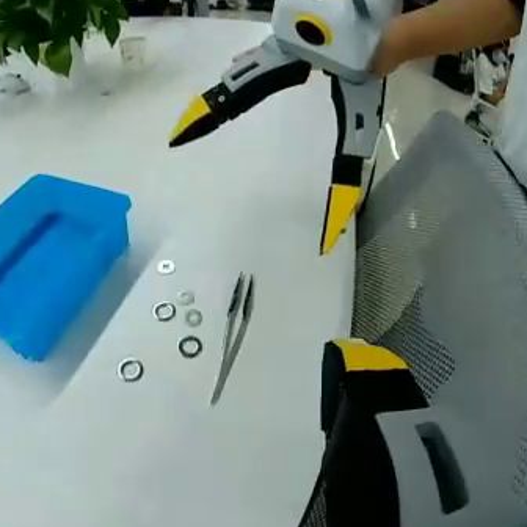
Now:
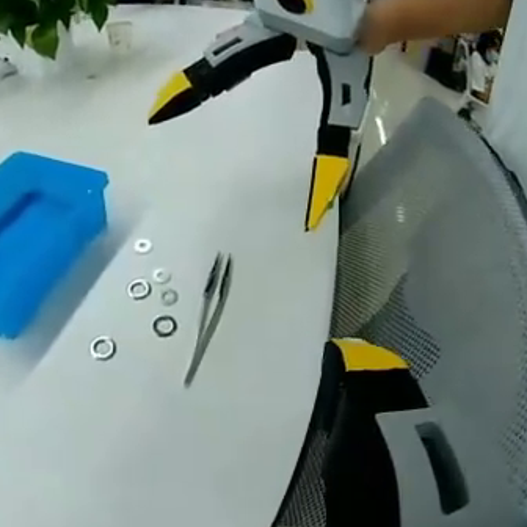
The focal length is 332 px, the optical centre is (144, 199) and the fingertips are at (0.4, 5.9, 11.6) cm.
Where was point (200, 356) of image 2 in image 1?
[225, 376]
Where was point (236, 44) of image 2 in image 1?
[253, 69]
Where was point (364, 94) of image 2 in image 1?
[377, 120]
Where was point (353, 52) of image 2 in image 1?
[367, 80]
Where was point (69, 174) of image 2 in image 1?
[92, 197]
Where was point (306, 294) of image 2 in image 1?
[324, 312]
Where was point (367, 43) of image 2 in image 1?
[380, 67]
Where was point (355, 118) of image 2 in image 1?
[368, 145]
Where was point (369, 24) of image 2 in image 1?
[382, 49]
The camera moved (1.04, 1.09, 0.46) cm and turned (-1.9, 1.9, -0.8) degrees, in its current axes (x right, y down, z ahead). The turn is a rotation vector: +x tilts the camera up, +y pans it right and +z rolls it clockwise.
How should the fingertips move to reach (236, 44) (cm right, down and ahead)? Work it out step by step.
In image 1: (253, 69)
Lens distortion: too large to triangulate
Depth ≈ 23.9 cm
Right of the camera ≈ 7.3 cm
Down from the camera ≈ -12.4 cm
From the fingertips = (right, down, depth) - fingertips = (7.3, -12.4, 23.9) - (0.4, 5.9, 11.6) = (6.9, -18.3, 12.3) cm
Would closing now pinch that exact spot? no
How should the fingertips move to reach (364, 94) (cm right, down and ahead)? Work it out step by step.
In image 1: (377, 120)
Lens distortion: too large to triangulate
Depth ≈ 18.9 cm
Right of the camera ≈ 15.5 cm
Down from the camera ≈ -7.4 cm
From the fingertips = (right, down, depth) - fingertips = (15.5, -7.4, 18.9) - (0.4, 5.9, 11.6) = (15.1, -13.3, 7.3) cm
Would closing now pinch that exact spot? no
